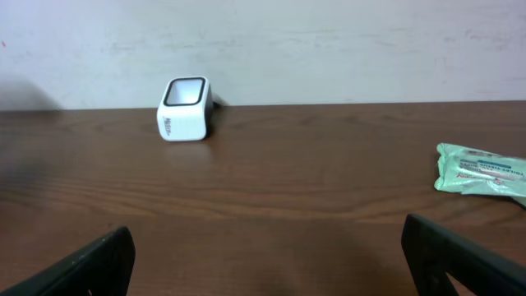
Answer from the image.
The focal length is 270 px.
the teal pack side-to-side offset from the gripper axis (millimetres; count left as positive) = -268
jaw tips to the teal pack forward along the approach axis (millimetres) = 210
the small white box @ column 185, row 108 distance from fingertips (millimetres) = 402
